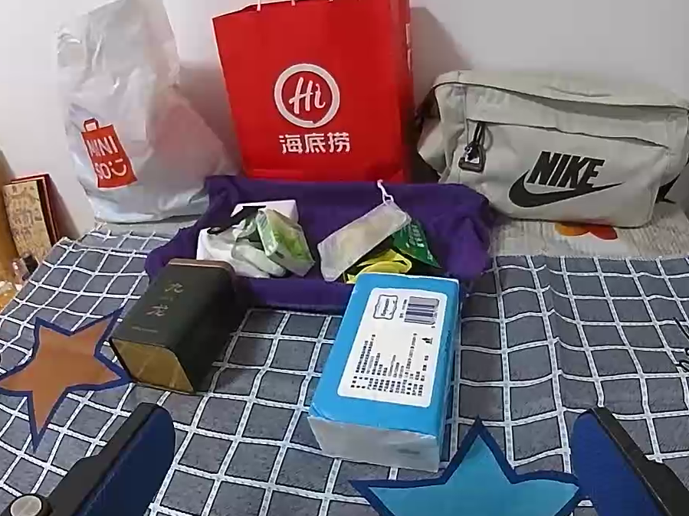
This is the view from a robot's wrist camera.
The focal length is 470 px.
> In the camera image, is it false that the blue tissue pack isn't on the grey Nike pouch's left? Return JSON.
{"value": "yes"}
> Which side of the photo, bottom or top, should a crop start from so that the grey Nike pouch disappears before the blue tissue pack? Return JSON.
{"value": "top"}
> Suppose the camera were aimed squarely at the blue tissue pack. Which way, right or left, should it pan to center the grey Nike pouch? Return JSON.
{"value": "right"}
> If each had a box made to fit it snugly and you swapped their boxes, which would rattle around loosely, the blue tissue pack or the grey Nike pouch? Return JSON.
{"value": "the blue tissue pack"}
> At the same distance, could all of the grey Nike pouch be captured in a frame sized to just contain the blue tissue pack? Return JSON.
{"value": "no"}
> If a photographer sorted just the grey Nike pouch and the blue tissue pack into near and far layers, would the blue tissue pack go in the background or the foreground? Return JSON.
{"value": "the foreground"}
